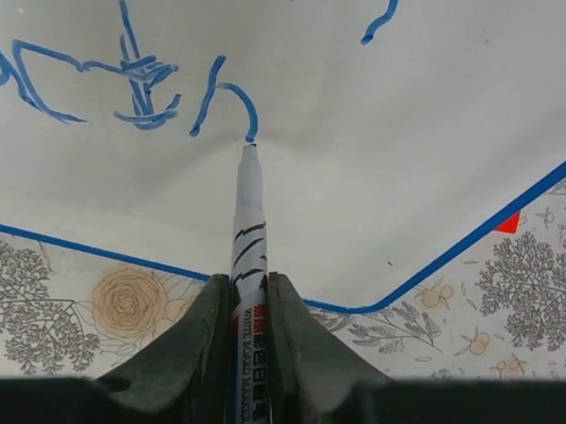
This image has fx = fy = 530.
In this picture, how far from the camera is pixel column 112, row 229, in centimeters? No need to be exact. Pixel column 112, row 229 sits about 24 cm away.
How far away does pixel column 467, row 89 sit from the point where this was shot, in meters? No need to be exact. Looks like 0.16 m.
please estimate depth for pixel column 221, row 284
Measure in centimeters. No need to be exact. I'd estimate 13 cm.
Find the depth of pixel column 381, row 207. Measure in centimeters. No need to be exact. 22 cm from the camera.
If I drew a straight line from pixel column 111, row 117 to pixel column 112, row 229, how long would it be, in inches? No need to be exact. That's roughly 3 in.
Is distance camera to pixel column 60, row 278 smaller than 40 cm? Yes.
